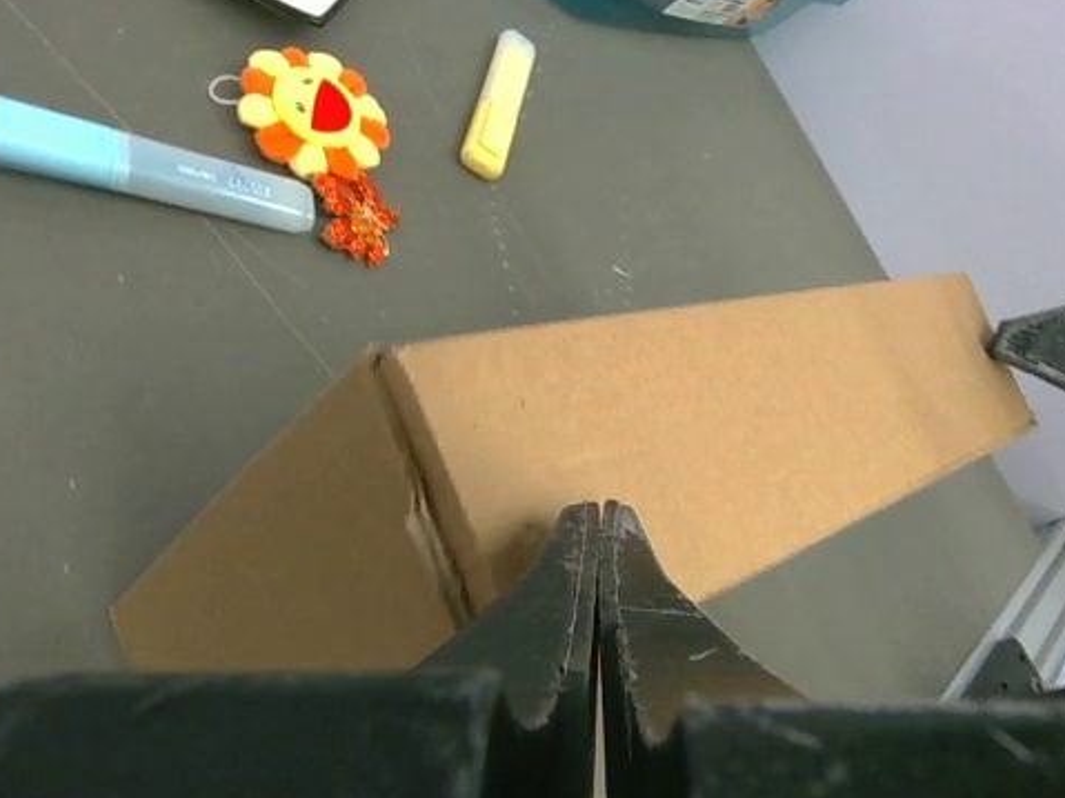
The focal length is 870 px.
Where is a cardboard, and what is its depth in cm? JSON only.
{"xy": [754, 423], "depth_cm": 20.1}
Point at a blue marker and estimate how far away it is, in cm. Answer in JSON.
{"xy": [25, 136], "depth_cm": 29.2}
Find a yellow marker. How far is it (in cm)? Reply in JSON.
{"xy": [499, 107], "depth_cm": 47.1}
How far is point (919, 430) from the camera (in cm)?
25.3
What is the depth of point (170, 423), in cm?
30.2
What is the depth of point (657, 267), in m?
0.524
